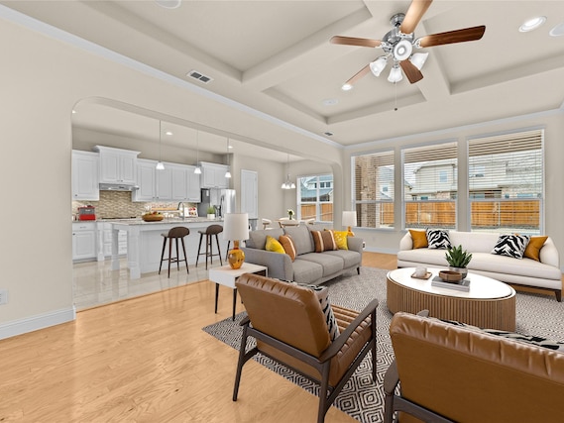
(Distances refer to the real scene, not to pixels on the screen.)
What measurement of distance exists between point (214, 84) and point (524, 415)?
4227mm

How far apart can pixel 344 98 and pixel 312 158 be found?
210 centimetres

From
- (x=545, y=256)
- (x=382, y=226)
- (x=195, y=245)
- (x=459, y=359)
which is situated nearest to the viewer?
(x=459, y=359)

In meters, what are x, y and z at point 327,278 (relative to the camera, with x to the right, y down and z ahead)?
(0.66, 0.97, 3.89)

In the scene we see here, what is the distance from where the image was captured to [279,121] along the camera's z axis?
17.5ft

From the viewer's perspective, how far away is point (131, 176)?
6.90m

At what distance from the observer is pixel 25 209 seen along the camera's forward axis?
2714 mm

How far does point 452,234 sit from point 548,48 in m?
2.85

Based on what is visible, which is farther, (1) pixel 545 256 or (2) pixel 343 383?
(1) pixel 545 256

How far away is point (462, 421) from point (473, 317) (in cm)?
194

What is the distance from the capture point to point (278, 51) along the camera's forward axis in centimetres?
324

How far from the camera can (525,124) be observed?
4.98 m

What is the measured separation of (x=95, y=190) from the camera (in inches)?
253

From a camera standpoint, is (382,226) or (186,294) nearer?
(186,294)

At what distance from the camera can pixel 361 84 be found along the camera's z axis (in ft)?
13.4

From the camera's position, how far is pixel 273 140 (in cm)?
523

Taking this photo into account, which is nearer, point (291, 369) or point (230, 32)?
point (291, 369)

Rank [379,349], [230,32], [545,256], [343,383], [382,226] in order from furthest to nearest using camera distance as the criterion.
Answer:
1. [382,226]
2. [545,256]
3. [230,32]
4. [379,349]
5. [343,383]

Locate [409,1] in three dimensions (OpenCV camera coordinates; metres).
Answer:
(1.07, -1.76, 2.23)

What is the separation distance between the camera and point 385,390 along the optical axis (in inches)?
40.0

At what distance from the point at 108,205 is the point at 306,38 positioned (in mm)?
6304

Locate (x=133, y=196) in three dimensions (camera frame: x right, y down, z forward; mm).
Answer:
(-3862, -389, 7284)

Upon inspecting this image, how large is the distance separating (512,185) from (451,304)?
14.0 feet
